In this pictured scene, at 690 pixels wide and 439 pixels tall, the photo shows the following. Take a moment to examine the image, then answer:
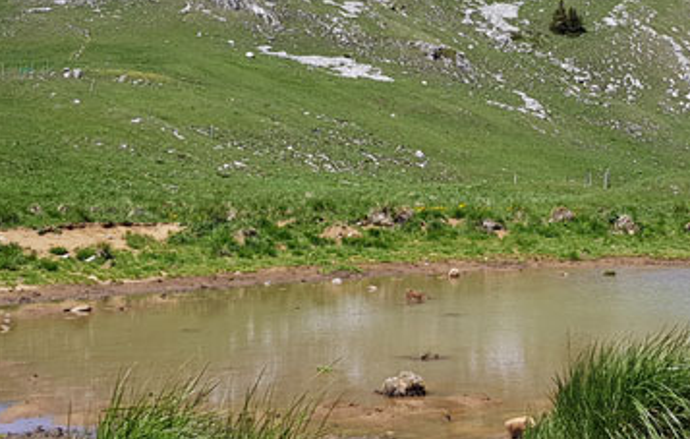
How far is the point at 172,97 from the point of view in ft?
237

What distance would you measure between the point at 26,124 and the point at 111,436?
5823 cm

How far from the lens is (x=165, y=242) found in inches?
1278

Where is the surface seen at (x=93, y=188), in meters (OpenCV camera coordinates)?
(-12.89, -1.65, 44.81)

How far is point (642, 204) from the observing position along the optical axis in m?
43.4

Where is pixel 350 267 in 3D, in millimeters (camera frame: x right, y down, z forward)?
(203, 1596, 30297)

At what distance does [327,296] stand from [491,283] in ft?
18.0

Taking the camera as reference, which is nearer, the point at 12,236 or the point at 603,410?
the point at 603,410

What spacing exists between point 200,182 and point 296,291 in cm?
2428

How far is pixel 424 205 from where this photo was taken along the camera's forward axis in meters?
41.5

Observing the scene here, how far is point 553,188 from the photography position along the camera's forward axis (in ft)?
174

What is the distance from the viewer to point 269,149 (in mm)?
65369

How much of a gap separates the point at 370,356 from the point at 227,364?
2.98 metres

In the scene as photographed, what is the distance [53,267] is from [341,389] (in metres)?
15.6

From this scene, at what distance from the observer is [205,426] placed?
6.25 metres

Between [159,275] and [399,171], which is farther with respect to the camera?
[399,171]

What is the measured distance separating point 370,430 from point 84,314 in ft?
37.7

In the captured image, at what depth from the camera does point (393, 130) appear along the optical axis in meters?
78.5

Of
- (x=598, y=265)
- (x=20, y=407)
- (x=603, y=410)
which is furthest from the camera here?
(x=598, y=265)

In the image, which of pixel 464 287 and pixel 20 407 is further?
pixel 464 287

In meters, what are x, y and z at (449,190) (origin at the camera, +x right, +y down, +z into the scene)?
(6.17, -1.78, 51.57)

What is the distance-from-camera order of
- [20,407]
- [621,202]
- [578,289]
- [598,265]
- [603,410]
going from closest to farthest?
[603,410] < [20,407] < [578,289] < [598,265] < [621,202]

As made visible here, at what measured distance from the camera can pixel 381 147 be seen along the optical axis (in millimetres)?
72740
